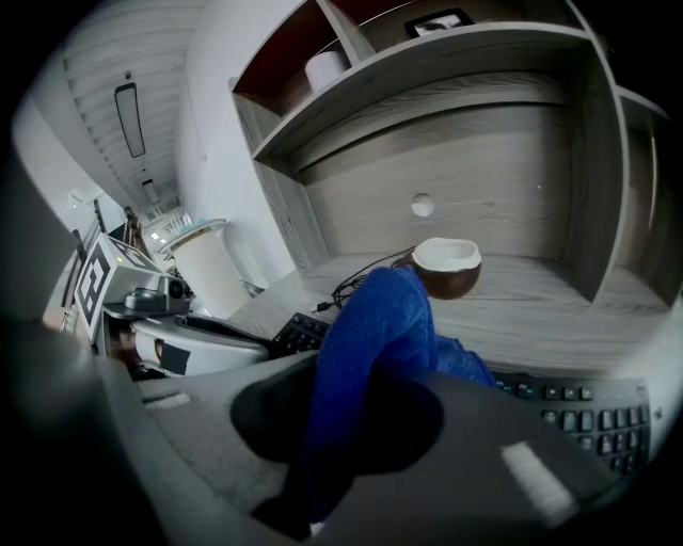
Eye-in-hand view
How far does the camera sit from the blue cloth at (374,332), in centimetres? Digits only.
7.6

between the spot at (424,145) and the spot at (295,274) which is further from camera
spot at (295,274)

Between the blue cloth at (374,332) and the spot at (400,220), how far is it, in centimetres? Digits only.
33.5

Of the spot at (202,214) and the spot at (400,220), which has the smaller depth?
spot at (400,220)

